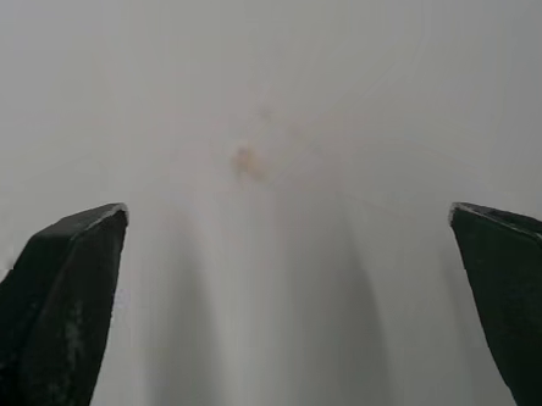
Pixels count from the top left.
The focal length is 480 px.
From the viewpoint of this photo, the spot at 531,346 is 7.7 centimetres away.
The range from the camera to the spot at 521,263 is 7.9 centimetres.
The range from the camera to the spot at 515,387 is 8.2 centimetres.
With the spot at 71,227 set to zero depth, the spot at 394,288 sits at 5.5 centimetres.
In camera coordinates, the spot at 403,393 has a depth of 12.4 centimetres.
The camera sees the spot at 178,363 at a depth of 13.1 centimetres.
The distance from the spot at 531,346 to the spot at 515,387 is 0.9 centimetres.
